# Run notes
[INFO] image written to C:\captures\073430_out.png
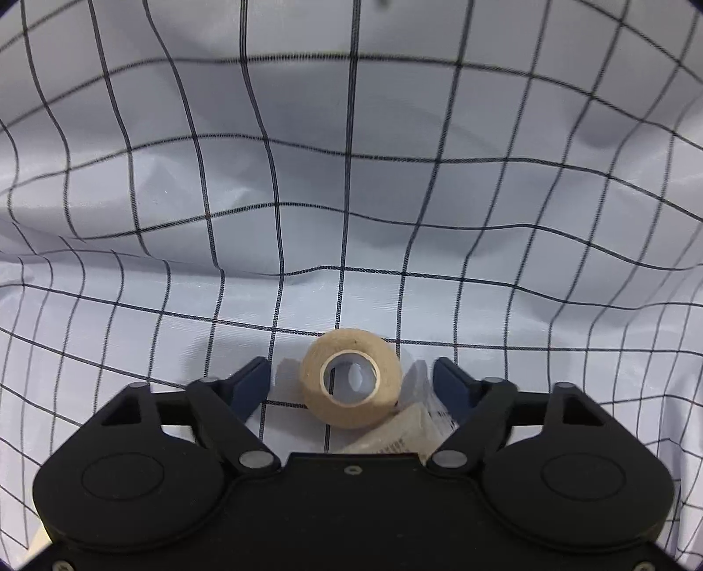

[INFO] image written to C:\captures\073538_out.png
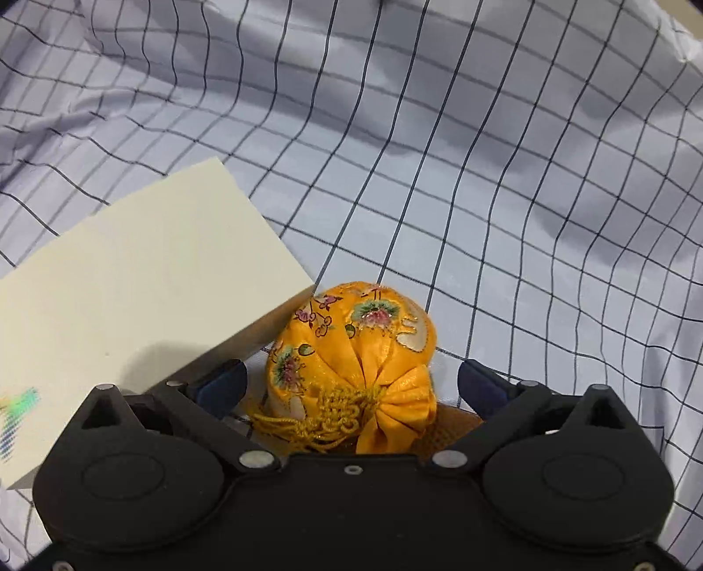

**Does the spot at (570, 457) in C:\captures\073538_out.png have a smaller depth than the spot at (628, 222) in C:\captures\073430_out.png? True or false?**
true

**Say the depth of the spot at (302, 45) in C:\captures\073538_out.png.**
19.3 cm

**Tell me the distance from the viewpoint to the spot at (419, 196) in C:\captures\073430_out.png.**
14.2 cm

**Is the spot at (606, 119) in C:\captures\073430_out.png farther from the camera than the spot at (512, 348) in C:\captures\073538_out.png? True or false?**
false

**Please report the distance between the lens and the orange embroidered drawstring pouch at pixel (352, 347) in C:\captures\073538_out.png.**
12.2 cm

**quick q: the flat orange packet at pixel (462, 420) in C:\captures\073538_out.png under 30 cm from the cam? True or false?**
true

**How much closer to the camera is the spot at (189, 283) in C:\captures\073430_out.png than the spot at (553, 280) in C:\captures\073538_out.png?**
6.5 cm

